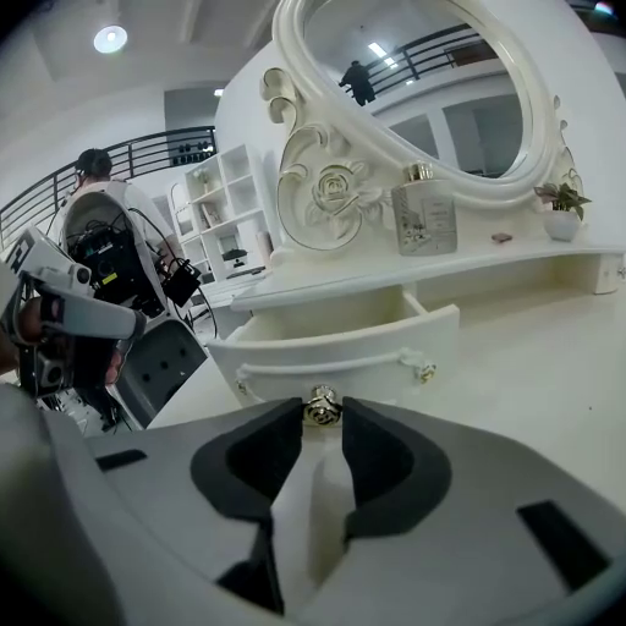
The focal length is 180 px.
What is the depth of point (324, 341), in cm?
8.7
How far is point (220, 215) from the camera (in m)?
1.545
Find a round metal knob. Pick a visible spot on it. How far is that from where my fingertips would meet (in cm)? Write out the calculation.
Where the fingertips would meet: at (310, 396), depth ≈ 10.7 cm
Round metal knob: at (320, 408), depth ≈ 8.5 cm
Ahead = object depth − fingertip depth = 8.5 − 10.7 = -2.2 cm
Right of the fingertips ≈ 0.6 cm
Down from the fingertips ≈ -0.4 cm
Straight-line distance = √(ahead² + right² + down²) = √((-2.2)² + 0.6² + (-0.4)²) = 2.3 cm
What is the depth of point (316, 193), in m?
0.217
